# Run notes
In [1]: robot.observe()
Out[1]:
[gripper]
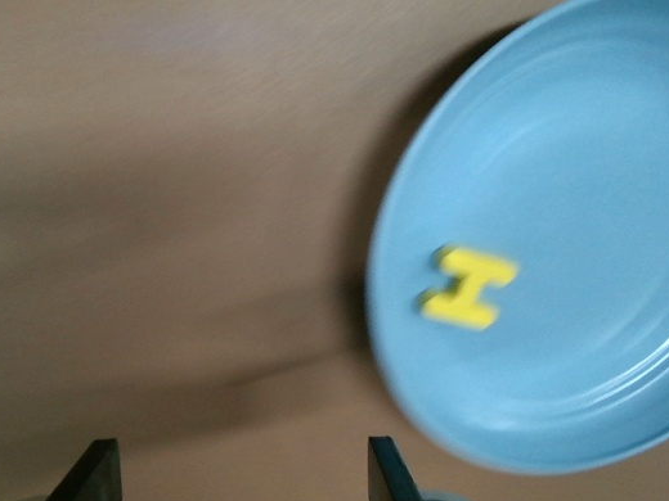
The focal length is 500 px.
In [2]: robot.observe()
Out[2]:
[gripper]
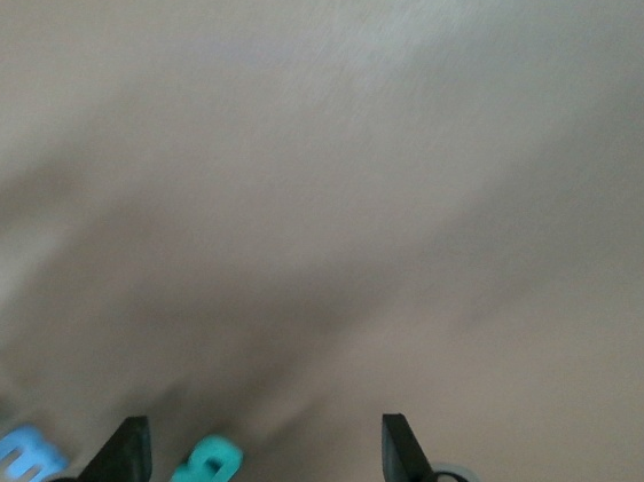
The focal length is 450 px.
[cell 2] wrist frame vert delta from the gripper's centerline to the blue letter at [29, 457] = Down 5.4 cm
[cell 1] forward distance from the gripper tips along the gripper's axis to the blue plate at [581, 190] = 4.9 cm
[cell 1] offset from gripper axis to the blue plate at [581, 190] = Right 13.7 cm, up 8.7 cm
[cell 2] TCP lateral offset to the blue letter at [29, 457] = Left 13.3 cm
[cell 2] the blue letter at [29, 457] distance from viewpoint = 23.8 cm
